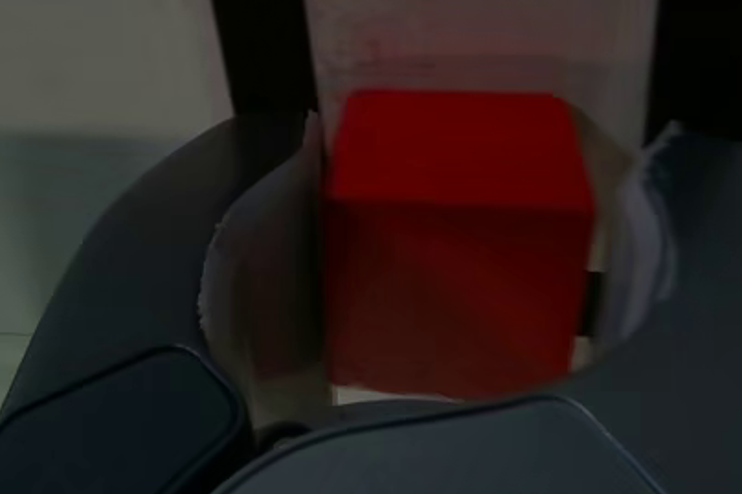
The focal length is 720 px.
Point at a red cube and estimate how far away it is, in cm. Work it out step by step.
Pixel: (456, 241)
Edge pixels: (324, 244), (590, 244)
Span in the image = 590 - 324 = 266 px
Physical span ≈ 3.9 cm
Distance from the camera = focal length · physical span / span in the image = 720 · 3.9 / 266 = 10.6 cm
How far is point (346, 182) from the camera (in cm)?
11.1
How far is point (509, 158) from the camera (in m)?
0.12
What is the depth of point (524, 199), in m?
0.10
